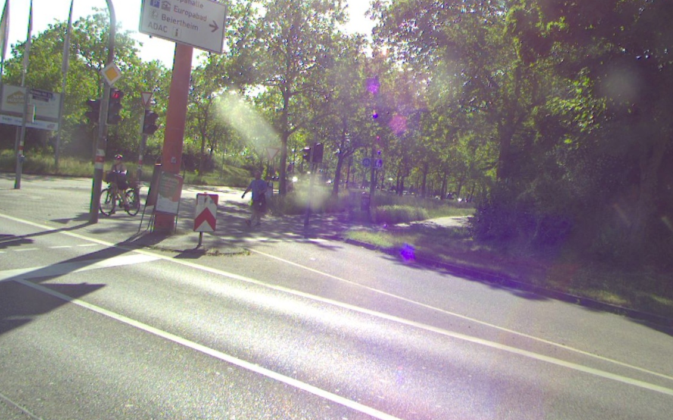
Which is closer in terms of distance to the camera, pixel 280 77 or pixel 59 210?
pixel 59 210

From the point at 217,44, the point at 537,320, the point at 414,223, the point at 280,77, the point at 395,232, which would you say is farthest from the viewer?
the point at 280,77

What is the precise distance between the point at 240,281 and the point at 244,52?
27945 millimetres

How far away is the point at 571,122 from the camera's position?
13.6 meters

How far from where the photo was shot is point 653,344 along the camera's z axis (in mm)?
8030

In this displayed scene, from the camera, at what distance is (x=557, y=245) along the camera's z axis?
15118 mm

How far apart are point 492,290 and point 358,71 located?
2627 centimetres

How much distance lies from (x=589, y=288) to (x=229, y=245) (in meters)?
7.57

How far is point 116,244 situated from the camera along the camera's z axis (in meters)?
11.7

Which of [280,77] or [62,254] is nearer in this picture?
[62,254]

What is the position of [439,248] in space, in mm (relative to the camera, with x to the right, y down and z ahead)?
(3037, 1080, 17096)

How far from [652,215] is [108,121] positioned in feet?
41.9

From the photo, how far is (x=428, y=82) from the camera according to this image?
2935cm

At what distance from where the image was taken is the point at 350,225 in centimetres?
2398

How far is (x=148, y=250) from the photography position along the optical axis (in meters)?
11.4

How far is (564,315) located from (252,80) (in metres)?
26.3

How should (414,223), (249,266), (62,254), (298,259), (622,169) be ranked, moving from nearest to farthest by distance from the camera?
(62,254)
(249,266)
(298,259)
(622,169)
(414,223)

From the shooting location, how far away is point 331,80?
1370 inches

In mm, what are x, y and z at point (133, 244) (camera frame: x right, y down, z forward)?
(-4019, 649, 12086)

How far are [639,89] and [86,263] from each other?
33.9 feet

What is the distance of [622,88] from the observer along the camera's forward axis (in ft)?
37.9

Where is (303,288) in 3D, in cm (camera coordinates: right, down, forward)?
(-49, 116, 909)

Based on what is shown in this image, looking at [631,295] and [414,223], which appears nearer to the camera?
[631,295]
